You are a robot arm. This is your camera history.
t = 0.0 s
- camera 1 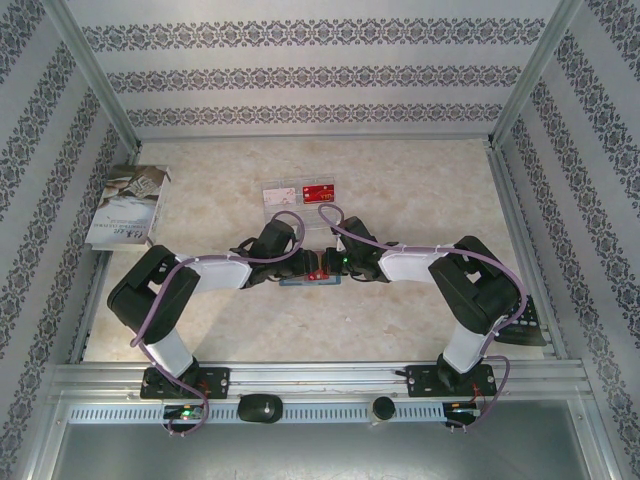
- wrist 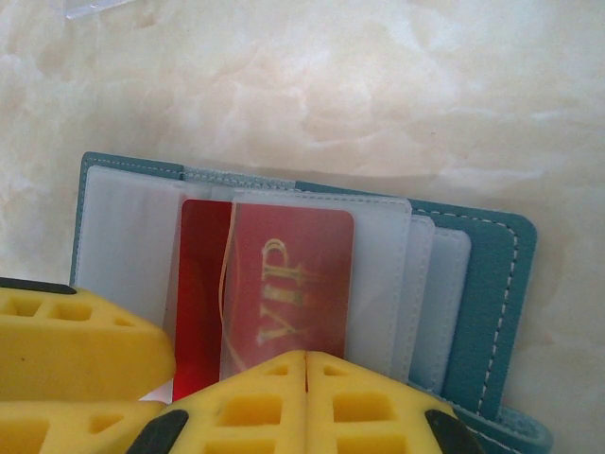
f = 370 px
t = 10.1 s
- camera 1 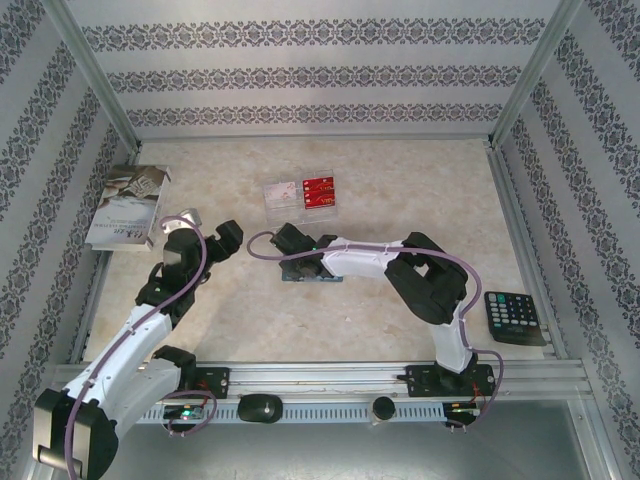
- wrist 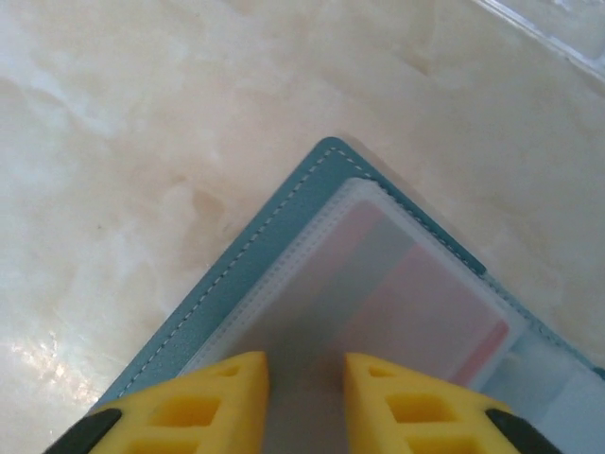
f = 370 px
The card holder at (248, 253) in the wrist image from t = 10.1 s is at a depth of 10.2 cm.
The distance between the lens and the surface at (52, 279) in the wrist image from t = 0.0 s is 17.3 cm.
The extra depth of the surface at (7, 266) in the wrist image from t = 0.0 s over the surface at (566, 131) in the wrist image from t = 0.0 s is 12.0 cm.
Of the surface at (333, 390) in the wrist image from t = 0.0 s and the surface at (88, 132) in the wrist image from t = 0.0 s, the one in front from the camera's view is the surface at (333, 390) in the wrist image from t = 0.0 s.
